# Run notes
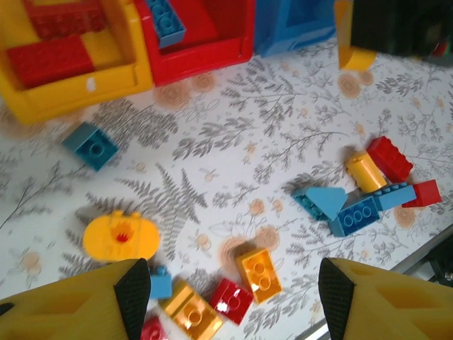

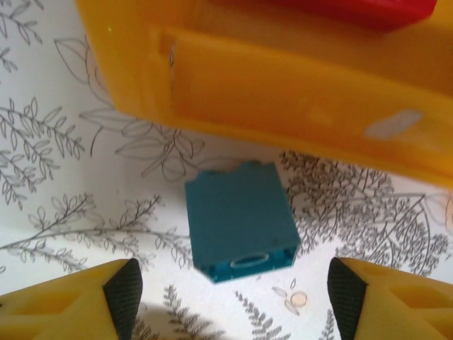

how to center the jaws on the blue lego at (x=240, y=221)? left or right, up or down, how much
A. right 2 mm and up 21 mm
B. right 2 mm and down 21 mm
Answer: A.
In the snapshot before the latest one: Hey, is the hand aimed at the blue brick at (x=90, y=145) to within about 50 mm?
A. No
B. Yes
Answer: A.
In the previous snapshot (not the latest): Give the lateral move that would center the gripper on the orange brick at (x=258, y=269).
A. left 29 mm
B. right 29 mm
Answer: B.
